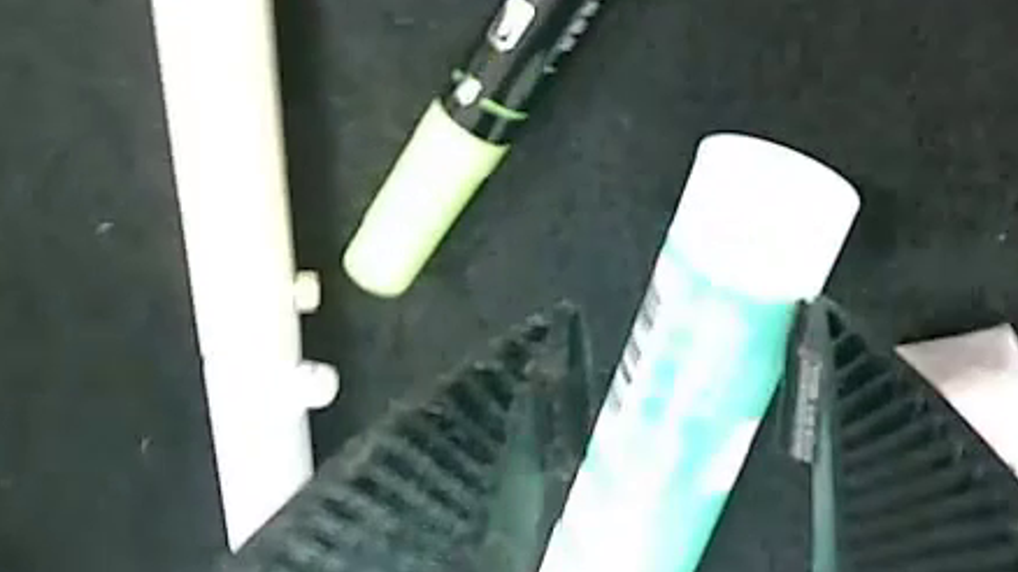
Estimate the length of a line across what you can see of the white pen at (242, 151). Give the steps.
True span ≈ 1.4 cm
Edge pixels: (172, 161), (285, 145)
Apparent span = √((285 − 172)² + (161 − 145)²) = 114 px
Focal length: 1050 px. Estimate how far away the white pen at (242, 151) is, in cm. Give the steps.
Depth = focal length × true span ÷ apparent span = 1050 × 1.4 ÷ 114 = 12.9 cm
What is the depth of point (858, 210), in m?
0.137
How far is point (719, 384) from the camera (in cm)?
12.5
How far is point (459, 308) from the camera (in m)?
0.146
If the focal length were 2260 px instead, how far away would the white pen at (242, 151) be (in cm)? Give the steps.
Depth = focal length × true span ÷ apparent span = 2260 × 1.4 ÷ 114 = 27.8 cm
